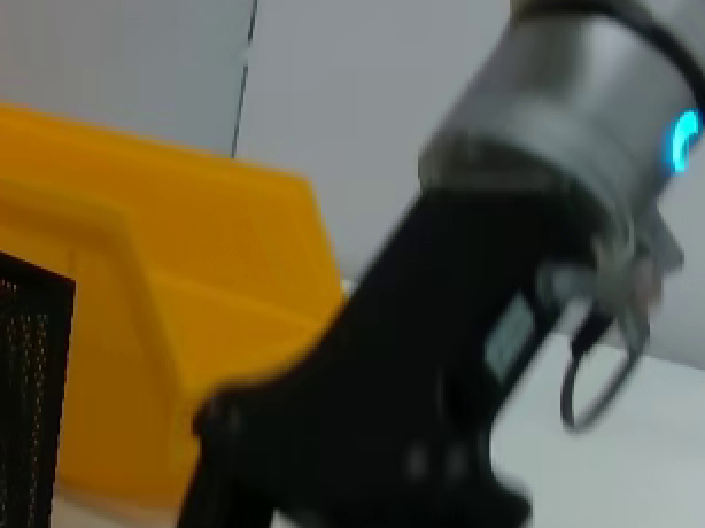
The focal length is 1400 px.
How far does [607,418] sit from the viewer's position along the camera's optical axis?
76.0 cm

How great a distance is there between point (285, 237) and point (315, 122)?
374 mm

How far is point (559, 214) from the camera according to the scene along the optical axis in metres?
0.343

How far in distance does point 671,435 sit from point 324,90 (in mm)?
362

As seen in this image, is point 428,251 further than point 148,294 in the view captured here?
No

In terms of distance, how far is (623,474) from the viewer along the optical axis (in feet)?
2.224

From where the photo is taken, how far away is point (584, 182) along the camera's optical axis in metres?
0.342

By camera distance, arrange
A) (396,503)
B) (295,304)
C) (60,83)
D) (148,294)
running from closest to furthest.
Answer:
(396,503)
(148,294)
(295,304)
(60,83)

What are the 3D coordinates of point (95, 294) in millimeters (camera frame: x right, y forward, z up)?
(-96, 519, -11)

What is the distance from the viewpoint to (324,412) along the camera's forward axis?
31.6cm

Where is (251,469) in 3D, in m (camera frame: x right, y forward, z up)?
(-0.023, 0.314, -0.047)

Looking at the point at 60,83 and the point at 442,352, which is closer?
the point at 442,352

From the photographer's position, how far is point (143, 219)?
652mm

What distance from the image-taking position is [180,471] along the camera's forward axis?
523mm

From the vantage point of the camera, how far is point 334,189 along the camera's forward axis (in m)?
0.988

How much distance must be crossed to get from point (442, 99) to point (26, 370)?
1.877 ft

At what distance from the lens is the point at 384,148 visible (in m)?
0.973

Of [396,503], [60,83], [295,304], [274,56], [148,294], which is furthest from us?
[274,56]

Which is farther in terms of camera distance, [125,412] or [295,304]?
[295,304]

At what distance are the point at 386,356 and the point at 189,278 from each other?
0.334 m

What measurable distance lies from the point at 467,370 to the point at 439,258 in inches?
1.19

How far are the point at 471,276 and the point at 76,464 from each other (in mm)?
264

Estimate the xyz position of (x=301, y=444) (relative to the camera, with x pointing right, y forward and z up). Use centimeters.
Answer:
(-1.1, 31.3, -4.1)
